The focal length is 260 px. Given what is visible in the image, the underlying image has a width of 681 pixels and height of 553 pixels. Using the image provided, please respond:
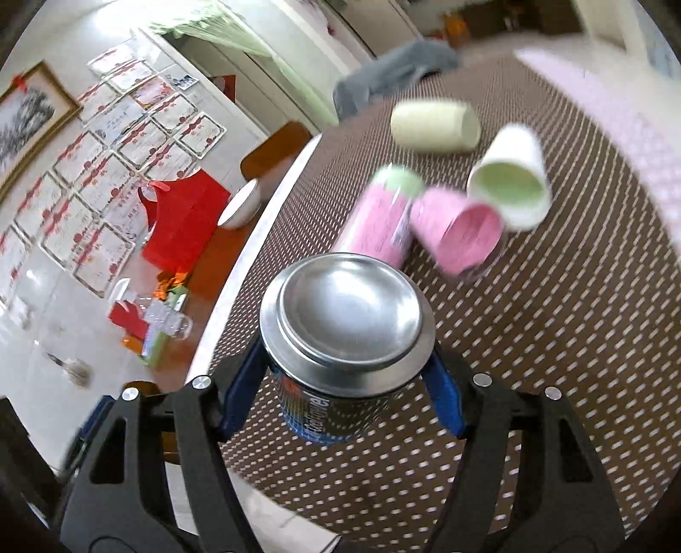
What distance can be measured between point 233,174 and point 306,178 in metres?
0.932

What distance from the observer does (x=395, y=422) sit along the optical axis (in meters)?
0.173

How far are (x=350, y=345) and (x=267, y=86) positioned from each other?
8.381 feet

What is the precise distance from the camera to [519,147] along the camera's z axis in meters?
0.170

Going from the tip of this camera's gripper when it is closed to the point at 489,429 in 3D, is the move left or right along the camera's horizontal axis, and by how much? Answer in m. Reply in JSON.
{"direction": "right", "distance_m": 0.038}

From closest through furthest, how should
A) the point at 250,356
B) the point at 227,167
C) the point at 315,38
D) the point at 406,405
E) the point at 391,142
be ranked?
the point at 250,356 < the point at 406,405 < the point at 391,142 < the point at 227,167 < the point at 315,38

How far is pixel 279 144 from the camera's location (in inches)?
39.61

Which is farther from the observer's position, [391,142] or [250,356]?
[391,142]

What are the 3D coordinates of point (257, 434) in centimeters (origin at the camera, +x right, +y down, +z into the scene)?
(-9.5, 19.2, 24.1)

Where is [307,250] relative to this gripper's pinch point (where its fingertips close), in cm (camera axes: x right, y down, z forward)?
(-5.3, -5.8, 26.8)

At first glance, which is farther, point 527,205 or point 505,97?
point 505,97

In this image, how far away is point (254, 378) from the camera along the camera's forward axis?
3.52 inches

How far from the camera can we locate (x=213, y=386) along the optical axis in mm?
71

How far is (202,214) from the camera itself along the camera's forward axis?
914 mm

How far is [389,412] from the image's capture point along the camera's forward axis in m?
0.181

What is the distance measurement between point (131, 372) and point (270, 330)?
43.44 inches

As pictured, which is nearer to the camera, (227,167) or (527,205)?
(527,205)

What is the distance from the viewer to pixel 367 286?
97mm

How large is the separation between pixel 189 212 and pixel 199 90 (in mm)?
925

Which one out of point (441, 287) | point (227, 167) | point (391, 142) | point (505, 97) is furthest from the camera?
point (227, 167)

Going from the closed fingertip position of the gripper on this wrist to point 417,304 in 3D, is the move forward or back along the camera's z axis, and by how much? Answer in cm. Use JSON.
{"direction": "back", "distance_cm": 3.6}

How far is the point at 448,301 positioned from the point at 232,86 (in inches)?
102.06

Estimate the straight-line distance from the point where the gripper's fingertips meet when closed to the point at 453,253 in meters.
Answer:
0.117

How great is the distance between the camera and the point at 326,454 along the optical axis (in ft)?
0.607

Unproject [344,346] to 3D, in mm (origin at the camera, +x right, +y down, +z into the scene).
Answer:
(1, 25, 79)

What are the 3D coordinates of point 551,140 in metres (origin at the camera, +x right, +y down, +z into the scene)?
(0.248, -0.146, 0.210)

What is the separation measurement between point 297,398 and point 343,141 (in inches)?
24.20
